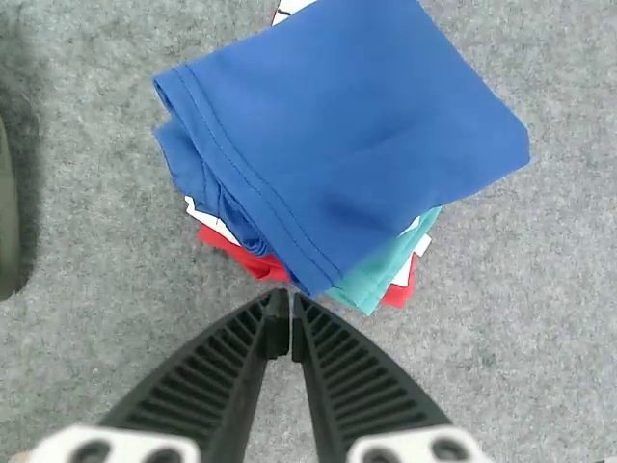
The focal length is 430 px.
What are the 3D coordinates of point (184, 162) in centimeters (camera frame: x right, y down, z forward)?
(-6.9, -3.6, 22.5)

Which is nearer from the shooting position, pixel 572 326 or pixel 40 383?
pixel 40 383

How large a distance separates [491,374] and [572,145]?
0.667ft

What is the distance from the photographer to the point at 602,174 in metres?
0.38

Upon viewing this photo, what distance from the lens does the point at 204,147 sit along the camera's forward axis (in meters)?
0.22

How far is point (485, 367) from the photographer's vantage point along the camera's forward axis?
0.34 metres

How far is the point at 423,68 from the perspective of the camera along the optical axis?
0.807ft

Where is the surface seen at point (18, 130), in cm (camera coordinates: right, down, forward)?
(-17.8, -6.0, 25.8)

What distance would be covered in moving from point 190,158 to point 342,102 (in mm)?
87

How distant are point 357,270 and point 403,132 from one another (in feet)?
0.26

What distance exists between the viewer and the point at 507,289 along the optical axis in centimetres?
35.0

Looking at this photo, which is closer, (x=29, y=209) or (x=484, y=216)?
(x=29, y=209)

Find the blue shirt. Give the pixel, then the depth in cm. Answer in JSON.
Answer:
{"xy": [337, 135], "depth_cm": 23.3}

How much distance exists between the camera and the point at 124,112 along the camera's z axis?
10.79 inches

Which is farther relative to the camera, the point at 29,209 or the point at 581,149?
the point at 581,149

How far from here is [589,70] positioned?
1.230ft

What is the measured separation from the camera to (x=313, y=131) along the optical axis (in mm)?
231

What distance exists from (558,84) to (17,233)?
0.41m
